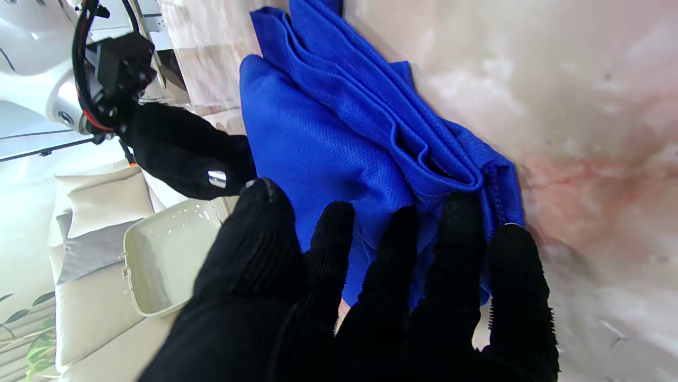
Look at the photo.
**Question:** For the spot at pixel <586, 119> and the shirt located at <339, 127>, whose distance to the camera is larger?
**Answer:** The shirt located at <339, 127>.

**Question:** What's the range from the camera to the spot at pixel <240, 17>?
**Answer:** 28.0 centimetres.

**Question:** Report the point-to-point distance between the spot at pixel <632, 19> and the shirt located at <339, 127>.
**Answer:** 11.7 centimetres.

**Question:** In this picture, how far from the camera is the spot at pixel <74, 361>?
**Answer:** 46.1 centimetres.

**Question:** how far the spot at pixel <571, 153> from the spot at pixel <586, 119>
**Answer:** 1.3 centimetres.

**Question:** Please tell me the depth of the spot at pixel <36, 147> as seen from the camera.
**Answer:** 140.0 centimetres.

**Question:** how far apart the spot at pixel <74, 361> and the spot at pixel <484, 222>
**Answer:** 65.2 centimetres.

